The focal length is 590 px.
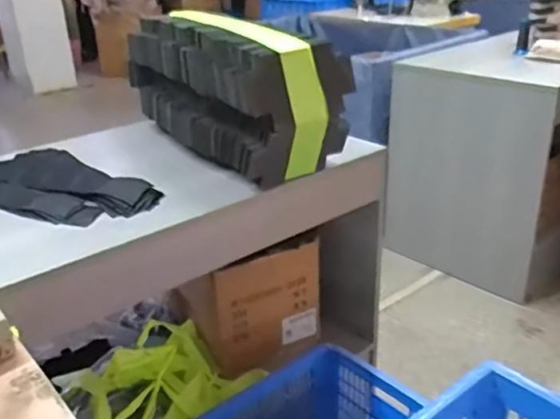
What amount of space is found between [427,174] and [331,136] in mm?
1023

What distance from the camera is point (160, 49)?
127.3 cm

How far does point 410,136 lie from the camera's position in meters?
2.090

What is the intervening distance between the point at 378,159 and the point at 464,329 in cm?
83.1

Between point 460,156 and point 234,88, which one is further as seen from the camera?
point 460,156

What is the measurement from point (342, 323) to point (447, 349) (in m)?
0.531

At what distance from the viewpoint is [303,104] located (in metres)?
1.062

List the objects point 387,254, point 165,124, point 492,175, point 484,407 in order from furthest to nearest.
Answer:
point 387,254 > point 492,175 > point 165,124 > point 484,407

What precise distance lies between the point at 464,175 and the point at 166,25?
113.1cm

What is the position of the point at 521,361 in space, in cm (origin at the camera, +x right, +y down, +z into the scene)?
(71.2, 44.8, 174.6)

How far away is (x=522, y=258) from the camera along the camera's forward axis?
1.887 metres

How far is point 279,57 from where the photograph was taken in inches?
40.72

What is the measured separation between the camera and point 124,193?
1072mm

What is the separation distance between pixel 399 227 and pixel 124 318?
1086 millimetres

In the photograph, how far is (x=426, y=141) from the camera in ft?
6.724

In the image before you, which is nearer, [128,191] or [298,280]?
[128,191]

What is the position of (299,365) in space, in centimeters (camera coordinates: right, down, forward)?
(4.3, 35.1, 132.2)

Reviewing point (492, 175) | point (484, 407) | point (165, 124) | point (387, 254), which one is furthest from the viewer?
point (387, 254)

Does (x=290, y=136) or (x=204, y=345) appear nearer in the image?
(x=290, y=136)

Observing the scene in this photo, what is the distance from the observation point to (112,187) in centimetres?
110.3

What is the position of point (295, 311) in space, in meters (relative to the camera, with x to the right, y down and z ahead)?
(0.038, 0.246, 1.422)

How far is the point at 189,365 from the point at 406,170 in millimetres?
1150

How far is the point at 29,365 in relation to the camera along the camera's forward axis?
66.3cm
